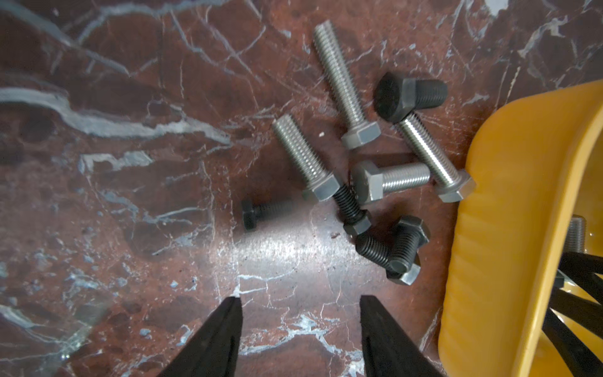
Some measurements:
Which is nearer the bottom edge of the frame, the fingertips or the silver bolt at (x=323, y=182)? The fingertips.
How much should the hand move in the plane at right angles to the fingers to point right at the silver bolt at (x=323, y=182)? Right: 13 mm, up: 37 mm.
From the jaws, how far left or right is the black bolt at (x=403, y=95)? Right: 56 mm.
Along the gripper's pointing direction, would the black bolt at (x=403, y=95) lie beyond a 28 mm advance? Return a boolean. True
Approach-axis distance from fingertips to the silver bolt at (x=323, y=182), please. About 44 mm.
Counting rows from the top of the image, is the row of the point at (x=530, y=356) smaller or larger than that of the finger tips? Larger.
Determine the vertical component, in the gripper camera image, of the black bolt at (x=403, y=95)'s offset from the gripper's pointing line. Up: 78 mm.
